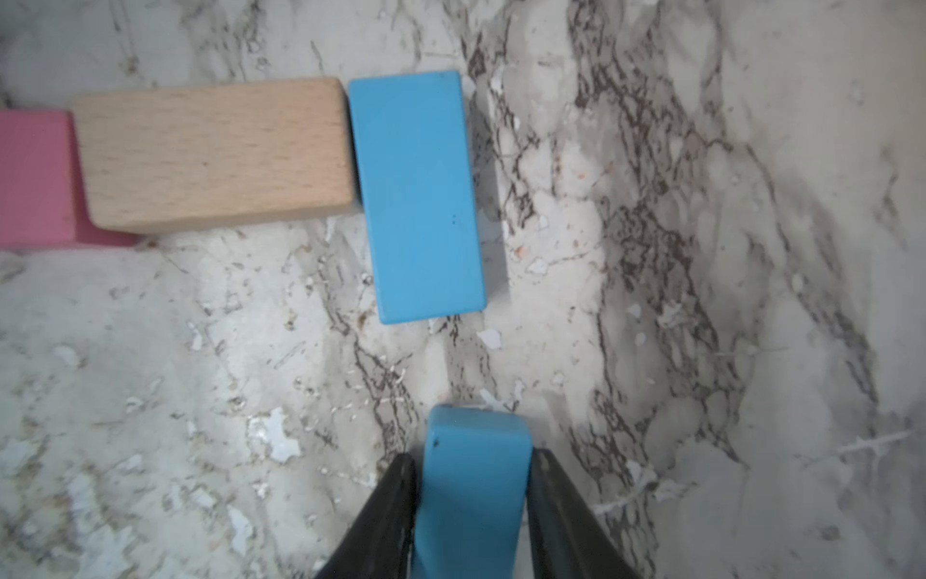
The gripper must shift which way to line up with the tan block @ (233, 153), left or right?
To reach the tan block @ (233, 153), the hand has to go left.

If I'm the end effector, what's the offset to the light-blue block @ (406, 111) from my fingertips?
To land the fingertips on the light-blue block @ (406, 111), translate the gripper 0.016 metres left, 0.088 metres up and 0.029 metres forward.

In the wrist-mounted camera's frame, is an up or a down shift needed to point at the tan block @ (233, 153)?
In image space, the end effector points at the tan block @ (233, 153) after moving up.

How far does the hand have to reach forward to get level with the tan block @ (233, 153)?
For the fingertips to be even with the tan block @ (233, 153), the arm must advance 0.020 metres.

